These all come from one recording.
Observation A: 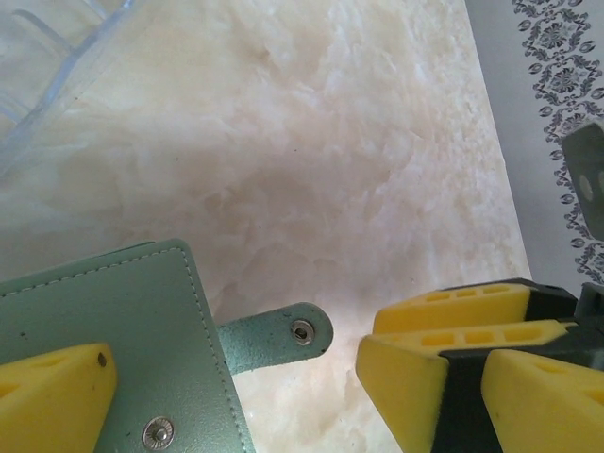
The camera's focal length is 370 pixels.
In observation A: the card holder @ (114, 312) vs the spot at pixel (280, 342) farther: the spot at pixel (280, 342)
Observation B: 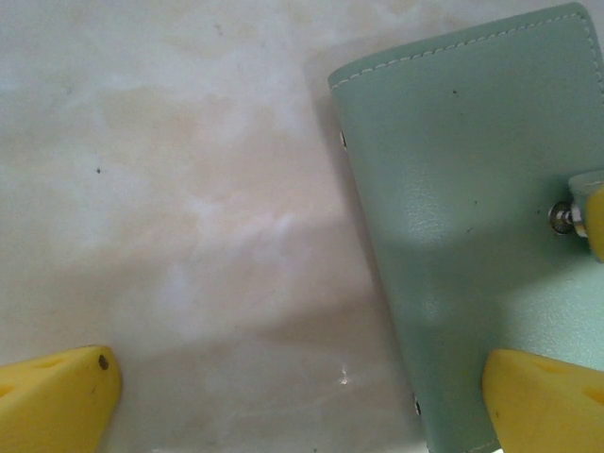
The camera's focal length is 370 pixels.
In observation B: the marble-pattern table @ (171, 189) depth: 9.4 cm
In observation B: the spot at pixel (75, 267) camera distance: 9.1 cm
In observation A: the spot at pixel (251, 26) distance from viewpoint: 19.8 cm
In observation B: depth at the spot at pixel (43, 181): 9.0 cm
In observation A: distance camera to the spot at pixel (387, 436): 21.7 cm
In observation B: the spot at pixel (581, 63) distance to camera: 9.3 cm
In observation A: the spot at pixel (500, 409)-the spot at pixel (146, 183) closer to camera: the spot at pixel (500, 409)
